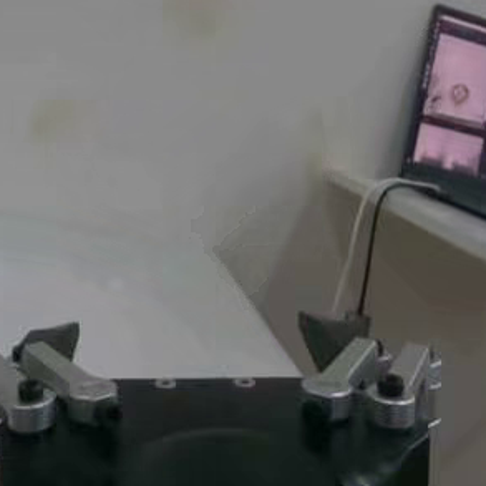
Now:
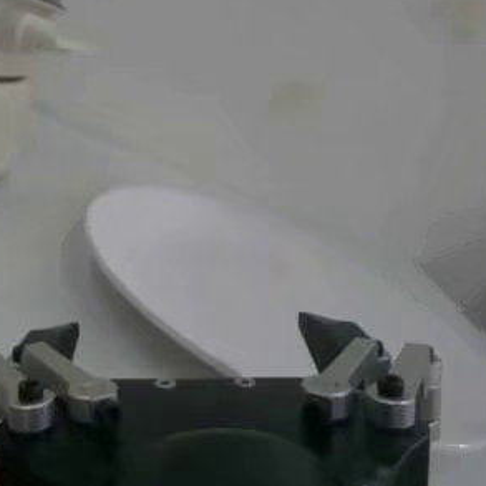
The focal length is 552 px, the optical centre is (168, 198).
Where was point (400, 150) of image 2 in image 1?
[169, 148]
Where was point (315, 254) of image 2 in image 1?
[74, 276]
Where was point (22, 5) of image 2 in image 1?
out of view
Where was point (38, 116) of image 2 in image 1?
out of view
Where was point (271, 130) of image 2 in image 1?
[39, 151]
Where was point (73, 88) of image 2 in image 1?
out of view
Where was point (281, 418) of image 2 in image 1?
on the gripper
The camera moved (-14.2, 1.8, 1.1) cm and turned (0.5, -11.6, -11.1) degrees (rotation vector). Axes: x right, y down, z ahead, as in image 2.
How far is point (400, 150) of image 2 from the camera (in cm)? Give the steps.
In image 1: (169, 148)
Lens distortion: small
Corrected for the turn = (169, 148) rotated by (-0.5, 11.6, 11.1) degrees = (291, 164)
Disparity in x = 291 - 400 = -109 px
Pixels from centre = 291 - 168 = 123 px
Depth = (focal length * move right - pixels from centre * move ahead) / disparity = (552 * (-14.2) - 123 * 1.1) / (-109) = (-7838.4 - 135.3) / (-109) = -7973.7 / (-109) = 73.2 cm
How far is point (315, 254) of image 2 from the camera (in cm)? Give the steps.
In image 1: (74, 276)
Lens distortion: small
Corrected for the turn = (74, 276) rotated by (-0.5, 11.6, 11.1) degrees = (172, 271)
Disparity in x = 172 - 315 = -143 px
Pixels from centre = 172 - 168 = 4 px
Depth = (focal length * move right - pixels from centre * move ahead) / disparity = (552 * (-14.2) - 4 * 1.1) / (-143) = (-7838.4 - 4.4) / (-143) = -7842.8 / (-143) = 54.8 cm
